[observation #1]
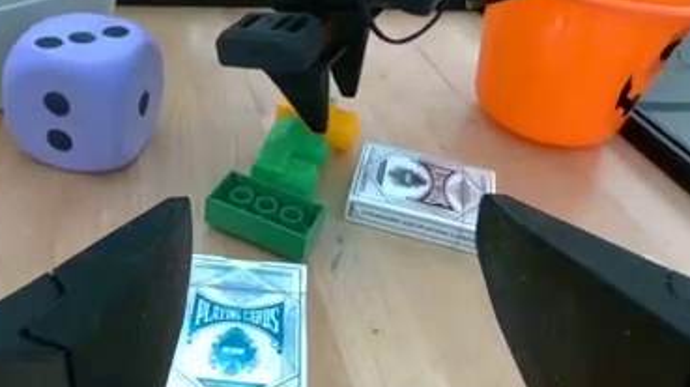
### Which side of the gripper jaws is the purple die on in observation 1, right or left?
left

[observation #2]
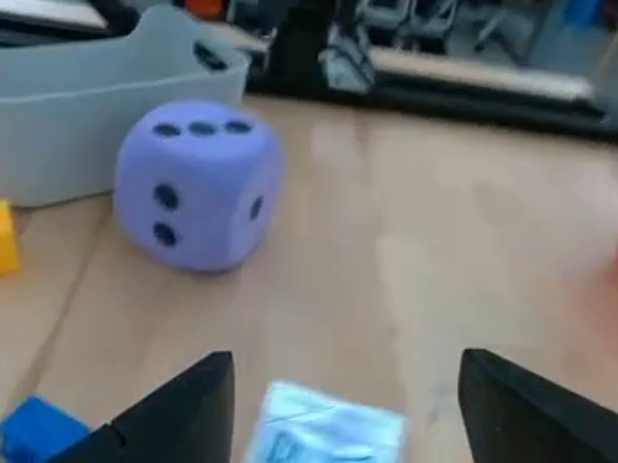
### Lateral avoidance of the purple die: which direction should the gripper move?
right

